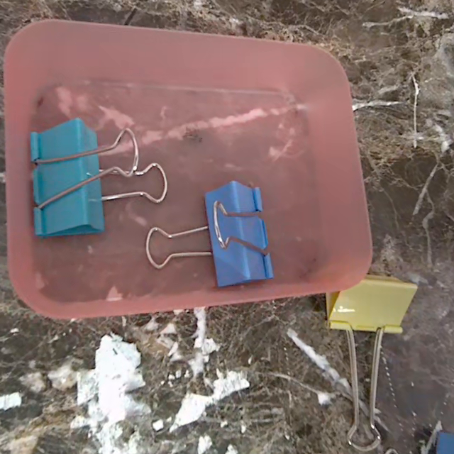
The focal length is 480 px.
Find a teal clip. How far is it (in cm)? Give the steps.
Location: (65, 179)
Endpoints: (95, 133), (102, 231)
Size in the image = √((102 - 95)² + (231 - 133)²) = 98 px
True size ≈ 4.9 cm
Depth = focal length × true size / size in the image = 480 × 4.9 / 98 = 24.0 cm
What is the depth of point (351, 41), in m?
0.34
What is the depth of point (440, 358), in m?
0.31
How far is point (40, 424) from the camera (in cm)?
22.9
